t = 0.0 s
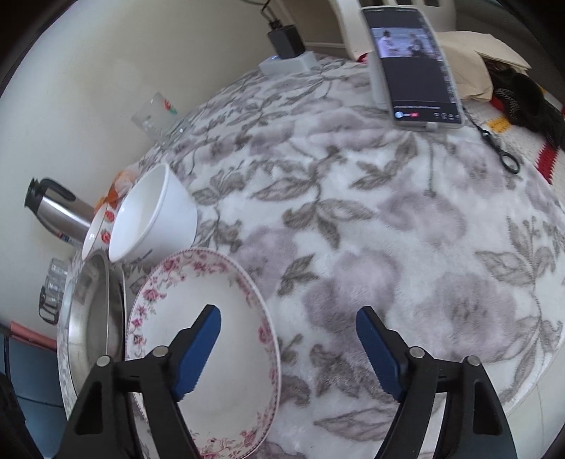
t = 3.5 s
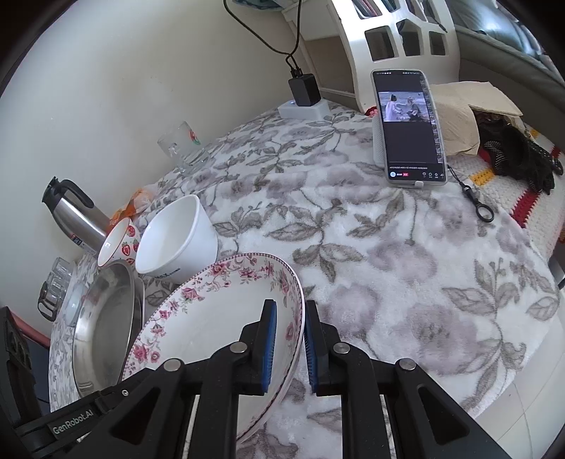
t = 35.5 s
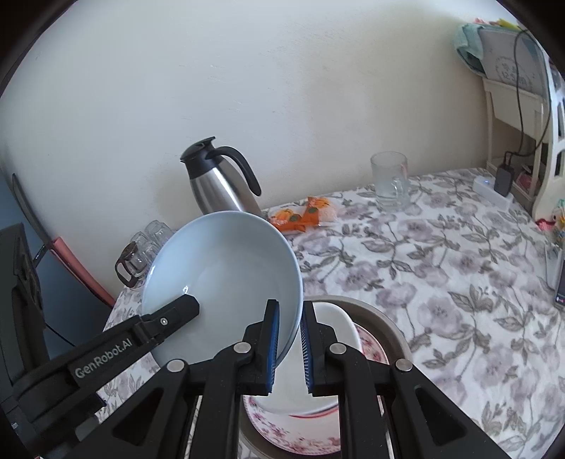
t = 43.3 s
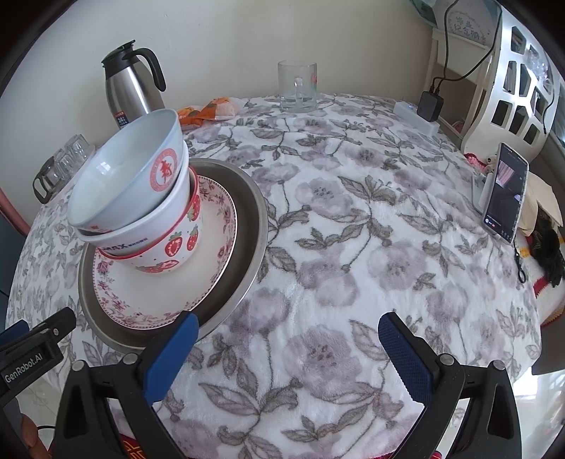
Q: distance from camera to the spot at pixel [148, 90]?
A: Depth: 306 millimeters.
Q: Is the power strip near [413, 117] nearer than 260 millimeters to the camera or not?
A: no
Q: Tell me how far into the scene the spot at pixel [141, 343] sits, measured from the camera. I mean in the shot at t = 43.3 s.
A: It's about 134 millimeters away.
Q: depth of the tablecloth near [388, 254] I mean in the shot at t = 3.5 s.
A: 183 millimeters, roughly.
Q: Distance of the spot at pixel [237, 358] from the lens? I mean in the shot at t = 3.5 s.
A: Its depth is about 71 millimeters.
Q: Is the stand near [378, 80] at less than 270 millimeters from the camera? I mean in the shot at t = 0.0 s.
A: yes
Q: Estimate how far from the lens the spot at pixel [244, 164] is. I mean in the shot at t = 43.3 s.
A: About 312 millimeters.
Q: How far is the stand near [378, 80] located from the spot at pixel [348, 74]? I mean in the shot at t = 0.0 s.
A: Close to 132 millimeters.
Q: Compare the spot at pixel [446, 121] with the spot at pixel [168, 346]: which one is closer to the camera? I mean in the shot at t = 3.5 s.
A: Going with the spot at pixel [168, 346].
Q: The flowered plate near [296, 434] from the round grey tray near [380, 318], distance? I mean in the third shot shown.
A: They're about 176 millimeters apart.
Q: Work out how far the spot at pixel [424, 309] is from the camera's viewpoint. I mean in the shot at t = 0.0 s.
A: That's 107 millimeters.
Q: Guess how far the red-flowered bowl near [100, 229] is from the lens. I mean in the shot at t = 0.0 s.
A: 243 millimeters or so.
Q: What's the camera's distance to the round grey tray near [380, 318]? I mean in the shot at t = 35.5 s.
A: That's 236 millimeters.
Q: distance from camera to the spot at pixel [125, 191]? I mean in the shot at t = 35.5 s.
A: 631 millimeters.
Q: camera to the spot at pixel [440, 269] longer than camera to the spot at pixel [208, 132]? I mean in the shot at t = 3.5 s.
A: no
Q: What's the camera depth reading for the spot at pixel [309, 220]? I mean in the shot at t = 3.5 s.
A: Somewhere near 236 millimeters.
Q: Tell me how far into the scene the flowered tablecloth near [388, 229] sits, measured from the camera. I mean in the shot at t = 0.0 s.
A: I'd estimate 135 millimeters.
